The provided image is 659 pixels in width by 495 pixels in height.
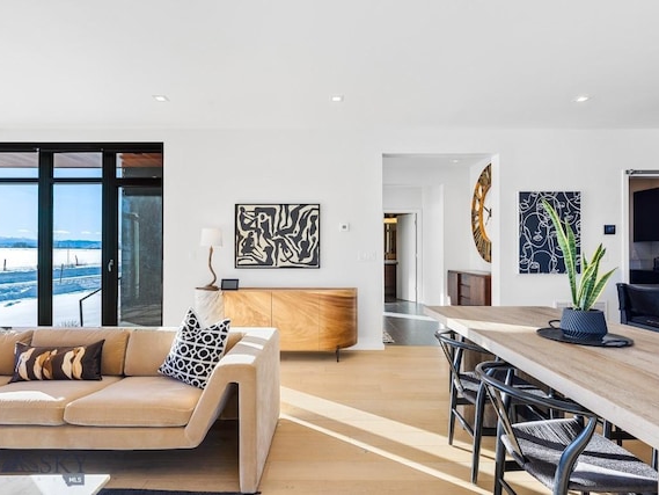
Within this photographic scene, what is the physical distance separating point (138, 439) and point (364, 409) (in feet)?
5.22

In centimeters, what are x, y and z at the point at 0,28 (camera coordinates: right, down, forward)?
(-213, -142, 238)

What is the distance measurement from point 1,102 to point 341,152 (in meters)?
3.48

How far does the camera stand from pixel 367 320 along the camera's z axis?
4492 mm

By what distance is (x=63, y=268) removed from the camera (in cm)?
459

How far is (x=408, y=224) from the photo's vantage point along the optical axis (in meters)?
8.68

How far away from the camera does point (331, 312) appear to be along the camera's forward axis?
13.3 ft

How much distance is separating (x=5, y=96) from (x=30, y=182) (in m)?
1.38

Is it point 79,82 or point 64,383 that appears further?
point 79,82

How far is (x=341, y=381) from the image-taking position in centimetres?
346

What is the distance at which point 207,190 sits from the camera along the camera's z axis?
4.45 meters

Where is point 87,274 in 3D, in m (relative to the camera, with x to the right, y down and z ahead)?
(-2.99, 0.33, 4.58)

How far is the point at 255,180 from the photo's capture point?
4475 mm

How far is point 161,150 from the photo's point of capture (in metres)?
4.48

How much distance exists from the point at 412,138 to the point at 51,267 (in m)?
4.68

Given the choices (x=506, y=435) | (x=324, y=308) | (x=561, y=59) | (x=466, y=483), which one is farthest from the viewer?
(x=324, y=308)

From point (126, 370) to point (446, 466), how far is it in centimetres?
205

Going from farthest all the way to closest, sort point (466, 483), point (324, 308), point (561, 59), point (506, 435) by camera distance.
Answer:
point (324, 308) → point (561, 59) → point (466, 483) → point (506, 435)

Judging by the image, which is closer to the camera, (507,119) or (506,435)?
(506,435)

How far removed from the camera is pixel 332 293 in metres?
4.06

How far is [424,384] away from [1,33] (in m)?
4.11

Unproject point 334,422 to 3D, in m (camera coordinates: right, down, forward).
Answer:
(0.03, 1.22, 2.64)

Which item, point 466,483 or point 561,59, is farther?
point 561,59
